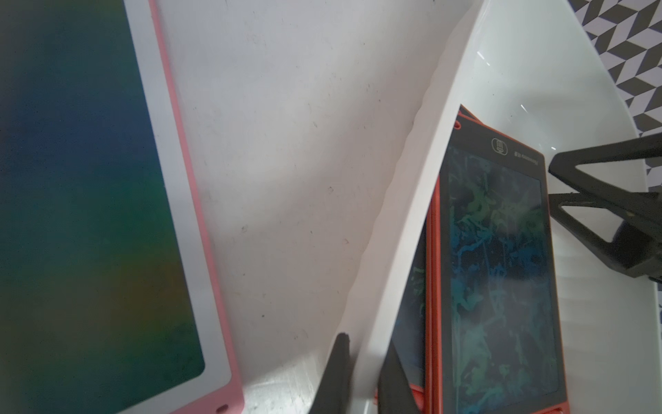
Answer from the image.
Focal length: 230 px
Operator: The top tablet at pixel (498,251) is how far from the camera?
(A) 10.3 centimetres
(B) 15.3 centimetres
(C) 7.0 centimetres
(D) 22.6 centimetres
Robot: B
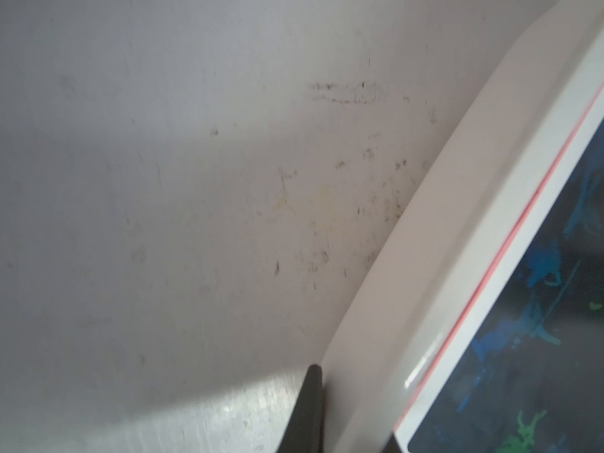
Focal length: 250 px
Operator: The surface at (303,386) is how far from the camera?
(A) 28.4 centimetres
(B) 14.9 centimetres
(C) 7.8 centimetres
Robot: C
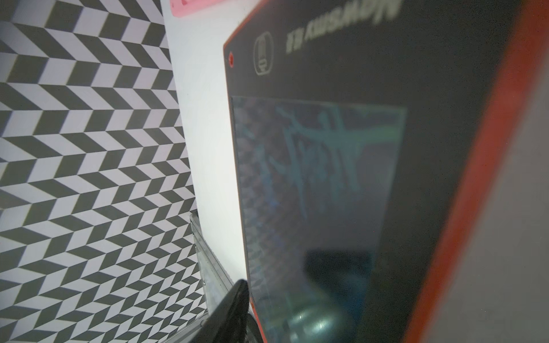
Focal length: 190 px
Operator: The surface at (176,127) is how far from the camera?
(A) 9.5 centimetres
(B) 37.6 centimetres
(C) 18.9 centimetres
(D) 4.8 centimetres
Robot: B
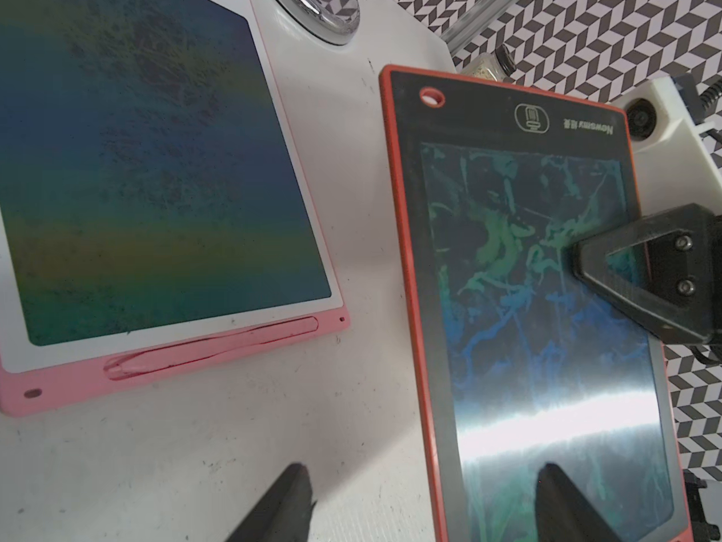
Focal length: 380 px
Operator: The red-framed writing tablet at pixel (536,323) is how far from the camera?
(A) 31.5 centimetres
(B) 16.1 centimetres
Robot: B
